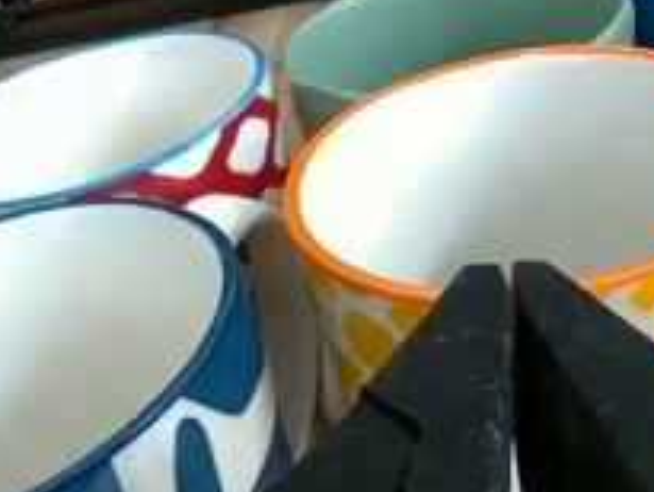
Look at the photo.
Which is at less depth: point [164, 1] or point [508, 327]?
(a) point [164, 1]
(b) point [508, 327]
(b) point [508, 327]
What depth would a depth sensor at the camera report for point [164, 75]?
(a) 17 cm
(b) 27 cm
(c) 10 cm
(b) 27 cm
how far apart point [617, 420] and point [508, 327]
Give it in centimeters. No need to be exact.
2 cm.
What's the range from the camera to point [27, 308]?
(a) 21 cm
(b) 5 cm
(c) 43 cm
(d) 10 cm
(a) 21 cm
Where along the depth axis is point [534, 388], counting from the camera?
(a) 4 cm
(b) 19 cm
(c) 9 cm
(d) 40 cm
(c) 9 cm
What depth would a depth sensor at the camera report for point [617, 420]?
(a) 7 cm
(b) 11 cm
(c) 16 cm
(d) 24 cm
(a) 7 cm
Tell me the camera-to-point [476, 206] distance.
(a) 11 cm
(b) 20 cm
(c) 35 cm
(b) 20 cm
